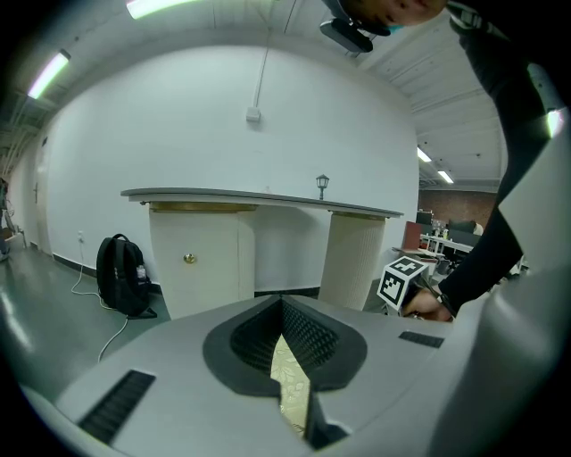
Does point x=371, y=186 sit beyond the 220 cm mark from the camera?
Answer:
No.
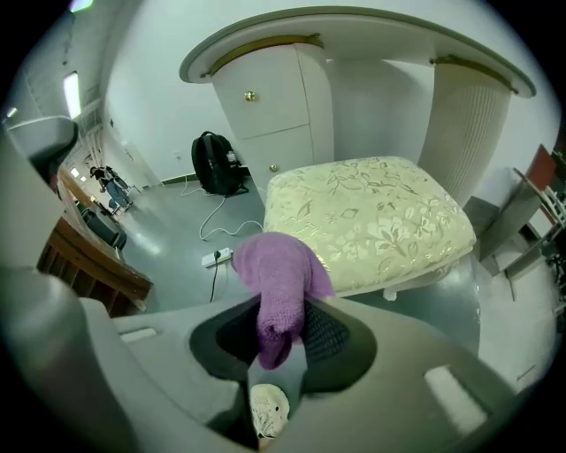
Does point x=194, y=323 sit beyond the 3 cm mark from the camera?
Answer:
Yes.
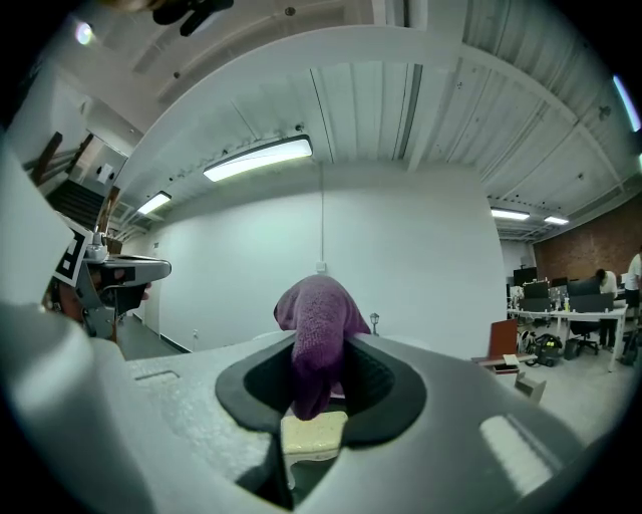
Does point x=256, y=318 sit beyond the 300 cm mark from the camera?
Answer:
No.
